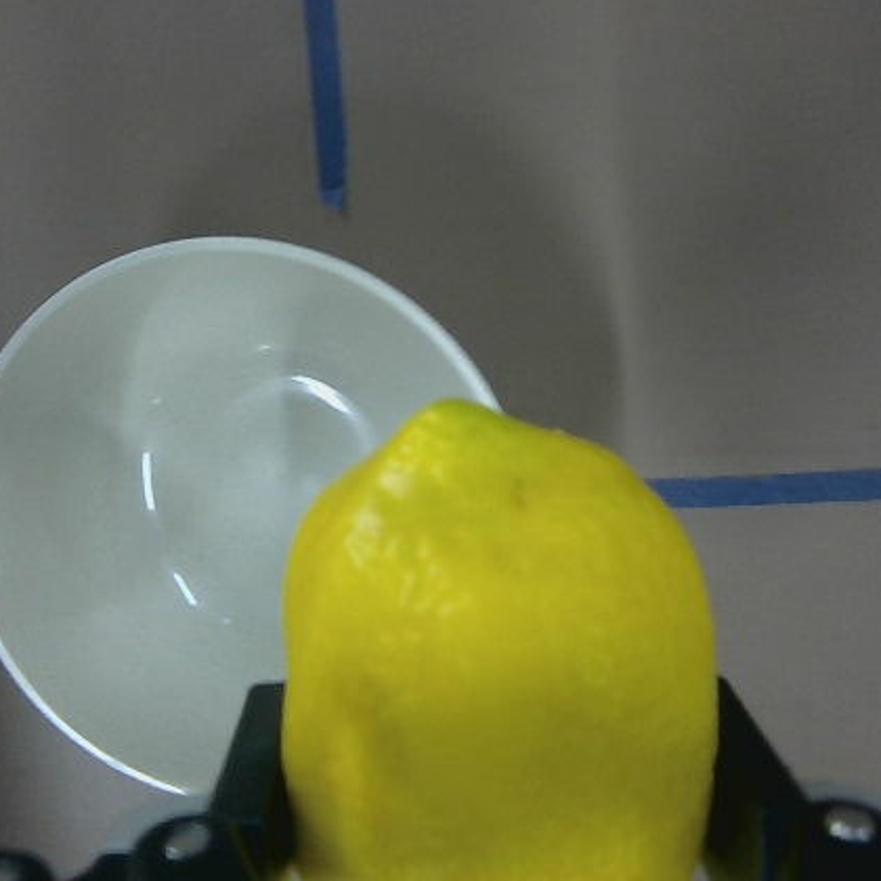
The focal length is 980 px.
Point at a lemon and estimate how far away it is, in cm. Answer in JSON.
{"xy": [500, 703], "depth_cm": 11.8}
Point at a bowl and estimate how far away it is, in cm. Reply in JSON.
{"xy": [160, 424], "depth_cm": 32.2}
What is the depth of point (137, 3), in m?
0.31
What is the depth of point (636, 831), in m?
0.12
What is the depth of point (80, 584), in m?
0.30
